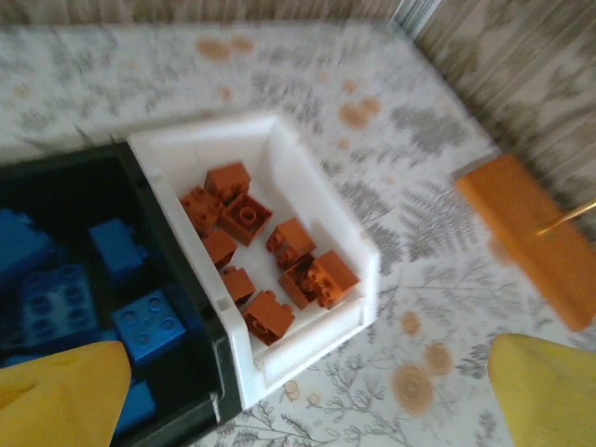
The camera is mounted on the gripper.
Looking from the camera, on which side of the blue brick at pixel [147, 325] would you find the orange-brown brick at pixel [291, 242], left or right? right
If I put my fingers on the right side of the blue brick at pixel [147, 325], from the camera's view, are they between the blue brick at pixel [147, 325] and the orange-brown brick at pixel [291, 242]? yes
Two boxes are each made to snugly fit one item, the white tray at pixel [177, 155] or the orange-brown brick at pixel [291, 242]. Which box is made for the orange-brown brick at pixel [291, 242], the smaller box or the bigger box? the smaller box
